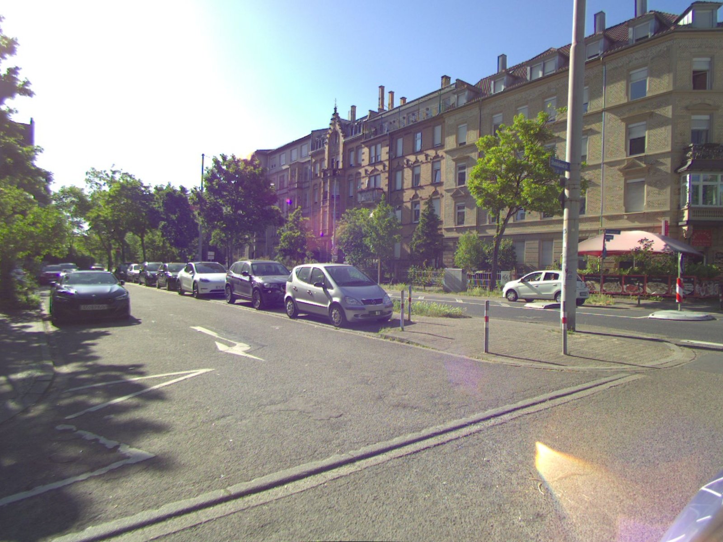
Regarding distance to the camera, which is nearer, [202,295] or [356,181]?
[202,295]

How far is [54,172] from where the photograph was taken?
15106 millimetres

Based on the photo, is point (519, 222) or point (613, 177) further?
point (519, 222)

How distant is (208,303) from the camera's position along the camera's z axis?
1719 cm

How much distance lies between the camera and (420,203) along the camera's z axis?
148ft

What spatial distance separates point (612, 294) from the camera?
70.8 ft

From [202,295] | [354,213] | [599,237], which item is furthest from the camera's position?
[354,213]

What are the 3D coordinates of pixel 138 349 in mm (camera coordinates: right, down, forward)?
(-4042, 1369, 8095)

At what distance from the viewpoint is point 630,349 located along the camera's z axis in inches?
316

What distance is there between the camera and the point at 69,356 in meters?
7.66

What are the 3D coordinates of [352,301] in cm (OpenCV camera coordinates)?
(-24, 73, 1138)

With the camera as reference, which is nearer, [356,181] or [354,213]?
[354,213]

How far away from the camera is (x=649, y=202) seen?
28676mm

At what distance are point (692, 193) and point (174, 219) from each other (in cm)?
3928

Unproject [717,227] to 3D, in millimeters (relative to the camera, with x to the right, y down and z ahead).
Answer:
(21574, -2509, 27437)

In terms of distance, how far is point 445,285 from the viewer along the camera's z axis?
96.2ft

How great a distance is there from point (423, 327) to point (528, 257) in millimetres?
27941

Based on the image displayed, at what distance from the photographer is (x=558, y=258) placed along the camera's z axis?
27672 millimetres

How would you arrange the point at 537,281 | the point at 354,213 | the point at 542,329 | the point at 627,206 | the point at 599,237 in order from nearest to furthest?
the point at 542,329, the point at 537,281, the point at 599,237, the point at 627,206, the point at 354,213

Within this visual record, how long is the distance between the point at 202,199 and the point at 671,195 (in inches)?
1131

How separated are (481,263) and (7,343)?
1214 inches

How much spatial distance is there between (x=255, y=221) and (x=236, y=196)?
1964 mm

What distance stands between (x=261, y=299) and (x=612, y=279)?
64.9 ft
